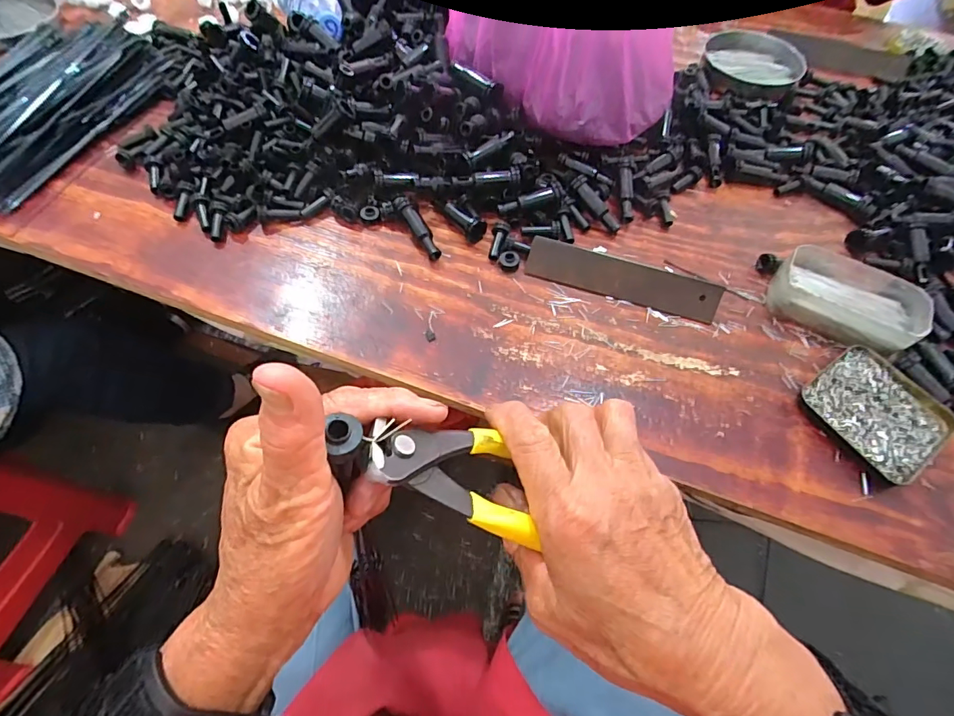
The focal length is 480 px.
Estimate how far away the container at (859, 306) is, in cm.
44.4
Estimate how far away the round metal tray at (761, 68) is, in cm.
62.5
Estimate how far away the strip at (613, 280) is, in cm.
44.2
